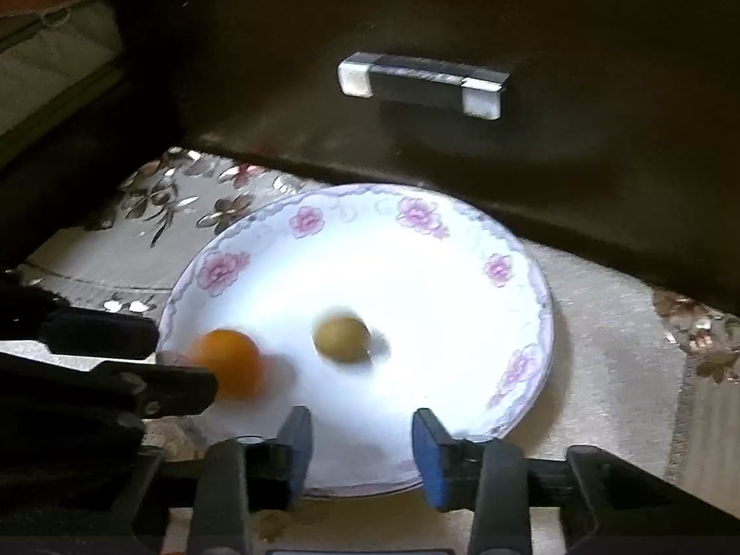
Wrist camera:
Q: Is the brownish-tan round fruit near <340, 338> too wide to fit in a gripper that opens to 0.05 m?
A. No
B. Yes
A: A
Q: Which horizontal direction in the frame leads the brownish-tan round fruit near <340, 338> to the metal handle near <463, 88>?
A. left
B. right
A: B
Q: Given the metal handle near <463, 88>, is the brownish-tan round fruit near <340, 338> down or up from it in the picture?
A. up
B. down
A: B
